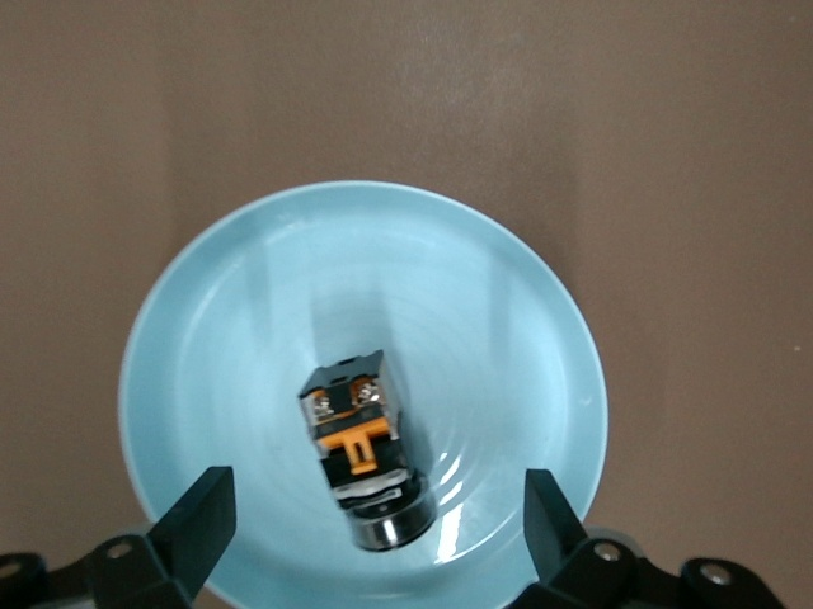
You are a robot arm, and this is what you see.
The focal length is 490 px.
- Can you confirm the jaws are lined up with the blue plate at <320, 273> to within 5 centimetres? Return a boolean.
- false
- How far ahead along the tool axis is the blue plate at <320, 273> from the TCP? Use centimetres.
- about 3.5 centimetres
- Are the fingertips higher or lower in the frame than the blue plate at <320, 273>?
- lower
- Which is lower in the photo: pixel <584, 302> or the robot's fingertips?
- the robot's fingertips
